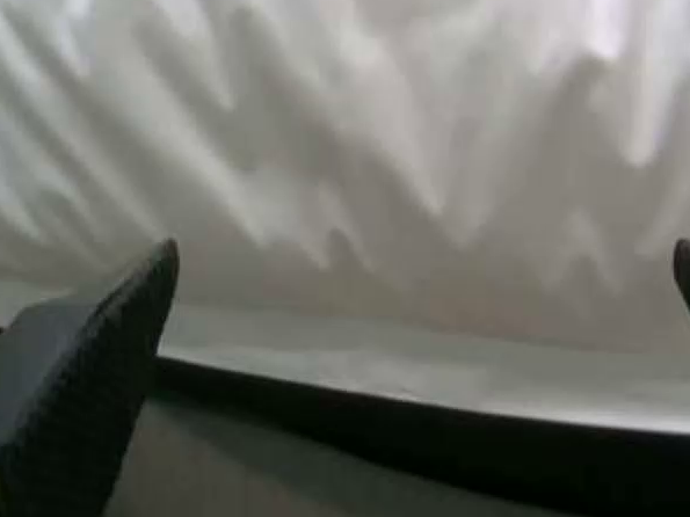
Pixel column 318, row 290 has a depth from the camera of 352 mm.
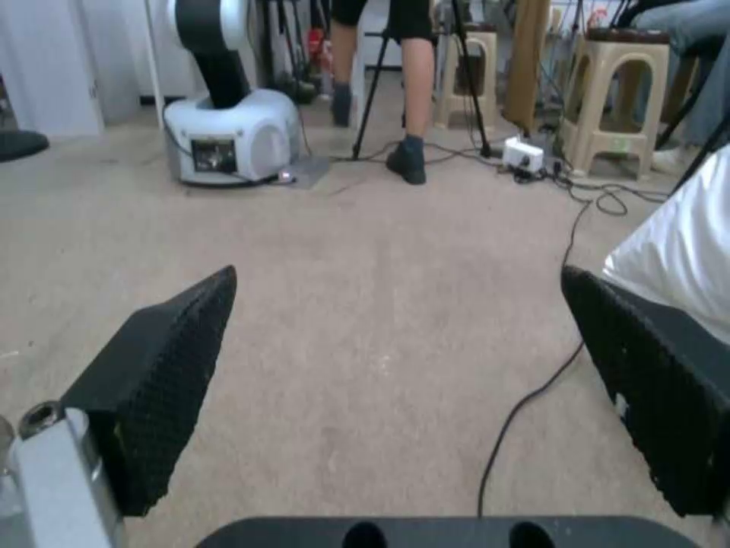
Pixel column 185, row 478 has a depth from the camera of 592 mm.
